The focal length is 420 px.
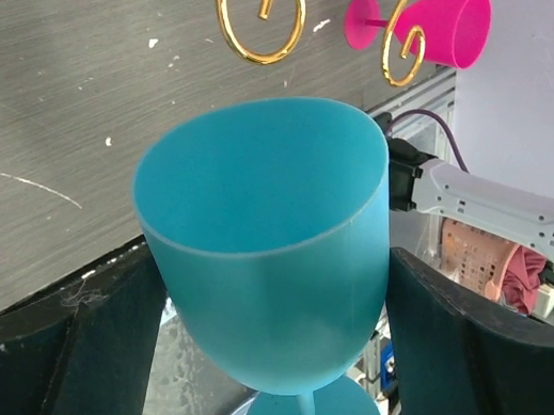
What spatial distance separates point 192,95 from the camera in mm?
456

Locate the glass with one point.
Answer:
[257,221]

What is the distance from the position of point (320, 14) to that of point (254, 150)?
0.438 meters

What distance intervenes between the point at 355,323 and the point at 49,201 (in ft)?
1.210

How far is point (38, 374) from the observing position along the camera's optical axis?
6.6 cm

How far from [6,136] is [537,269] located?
0.917 metres

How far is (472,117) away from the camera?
81.2 centimetres

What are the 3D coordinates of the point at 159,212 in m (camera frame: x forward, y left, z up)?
(0.131, 0.037, -0.002)

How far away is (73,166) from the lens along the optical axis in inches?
15.76

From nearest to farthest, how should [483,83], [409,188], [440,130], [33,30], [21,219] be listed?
[33,30] → [21,219] → [409,188] → [483,83] → [440,130]

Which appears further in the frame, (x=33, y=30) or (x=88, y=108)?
(x=88, y=108)

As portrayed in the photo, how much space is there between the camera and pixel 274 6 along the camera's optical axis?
0.481m

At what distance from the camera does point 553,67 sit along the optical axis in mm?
663

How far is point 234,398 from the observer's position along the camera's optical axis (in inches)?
27.68

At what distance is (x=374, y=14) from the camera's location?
583 mm

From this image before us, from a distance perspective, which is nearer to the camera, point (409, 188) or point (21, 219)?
point (21, 219)

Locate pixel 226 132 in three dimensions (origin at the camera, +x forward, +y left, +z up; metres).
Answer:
(0.155, 0.019, 0.028)
